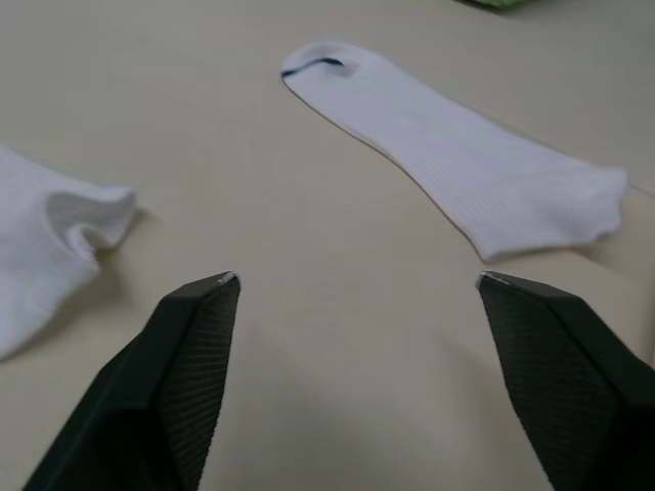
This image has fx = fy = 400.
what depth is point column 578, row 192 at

The depth is 0.190 meters.

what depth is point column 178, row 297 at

The depth is 0.076 meters.

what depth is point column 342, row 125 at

The depth is 0.224 meters.

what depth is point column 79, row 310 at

The depth is 0.135 meters.

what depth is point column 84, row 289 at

The depth is 0.140 meters.

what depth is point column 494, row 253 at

The depth is 0.173 meters.

